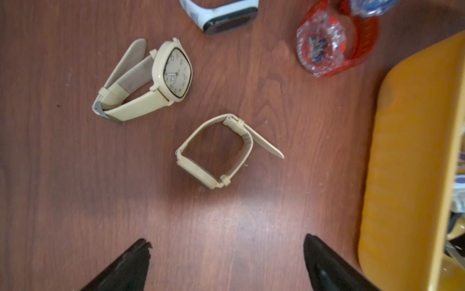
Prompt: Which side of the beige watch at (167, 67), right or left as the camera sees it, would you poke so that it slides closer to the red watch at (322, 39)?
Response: left

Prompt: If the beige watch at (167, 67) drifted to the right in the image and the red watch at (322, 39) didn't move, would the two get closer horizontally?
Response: yes

